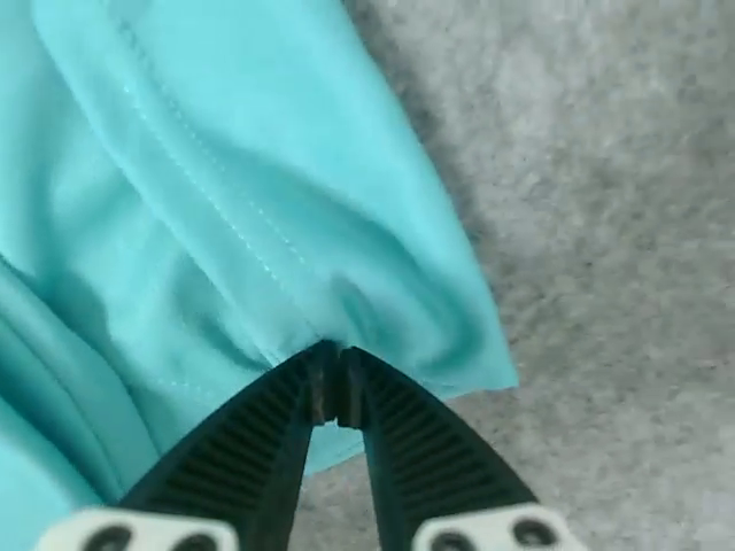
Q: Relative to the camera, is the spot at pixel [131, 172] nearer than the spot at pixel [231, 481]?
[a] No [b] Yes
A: [a] No
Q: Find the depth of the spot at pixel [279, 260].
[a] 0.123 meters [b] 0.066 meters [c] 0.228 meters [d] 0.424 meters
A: [a] 0.123 meters
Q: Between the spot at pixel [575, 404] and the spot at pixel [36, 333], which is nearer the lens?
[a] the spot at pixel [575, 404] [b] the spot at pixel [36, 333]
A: [b] the spot at pixel [36, 333]
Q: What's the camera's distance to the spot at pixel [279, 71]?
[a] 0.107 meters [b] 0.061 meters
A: [a] 0.107 meters
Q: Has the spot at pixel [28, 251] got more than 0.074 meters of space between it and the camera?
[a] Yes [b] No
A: [a] Yes
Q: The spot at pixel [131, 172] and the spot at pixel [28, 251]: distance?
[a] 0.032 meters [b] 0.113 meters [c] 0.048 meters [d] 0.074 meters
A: [a] 0.032 meters
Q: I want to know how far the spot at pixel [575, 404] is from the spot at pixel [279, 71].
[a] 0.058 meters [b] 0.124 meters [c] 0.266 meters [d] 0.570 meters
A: [b] 0.124 meters
